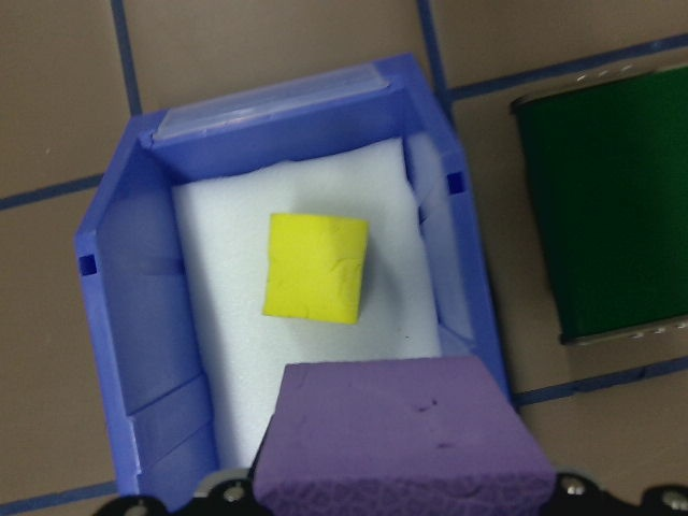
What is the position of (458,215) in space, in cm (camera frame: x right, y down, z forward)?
(5.5, -2.2, 24.8)

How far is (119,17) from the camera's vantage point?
399 mm

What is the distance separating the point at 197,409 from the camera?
0.34m

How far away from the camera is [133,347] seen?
10.95 inches

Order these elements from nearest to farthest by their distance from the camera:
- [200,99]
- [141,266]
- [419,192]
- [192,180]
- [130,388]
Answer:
[130,388] → [141,266] → [419,192] → [192,180] → [200,99]

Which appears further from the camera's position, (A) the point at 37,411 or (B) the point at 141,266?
(A) the point at 37,411

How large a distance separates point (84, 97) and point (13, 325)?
0.19 metres

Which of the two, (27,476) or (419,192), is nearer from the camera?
(419,192)

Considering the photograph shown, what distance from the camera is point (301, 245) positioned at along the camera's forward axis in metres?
0.30

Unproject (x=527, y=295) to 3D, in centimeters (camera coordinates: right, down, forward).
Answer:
(13.6, 2.8, 37.8)

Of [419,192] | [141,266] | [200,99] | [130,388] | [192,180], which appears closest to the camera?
[130,388]

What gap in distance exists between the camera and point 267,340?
1.183ft

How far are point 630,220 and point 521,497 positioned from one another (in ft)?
0.83

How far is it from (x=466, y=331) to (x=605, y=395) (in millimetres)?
186

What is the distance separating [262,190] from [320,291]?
0.348 ft

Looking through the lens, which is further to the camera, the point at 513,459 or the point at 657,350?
the point at 657,350

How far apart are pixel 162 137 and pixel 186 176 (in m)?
0.04

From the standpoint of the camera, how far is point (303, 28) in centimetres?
39.1

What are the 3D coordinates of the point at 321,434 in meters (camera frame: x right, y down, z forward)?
(-0.007, 0.045, 0.126)

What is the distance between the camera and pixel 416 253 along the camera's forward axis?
35.5 cm

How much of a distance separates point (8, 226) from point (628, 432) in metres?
0.51

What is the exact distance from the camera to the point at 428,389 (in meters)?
0.15

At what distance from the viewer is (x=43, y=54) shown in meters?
0.40
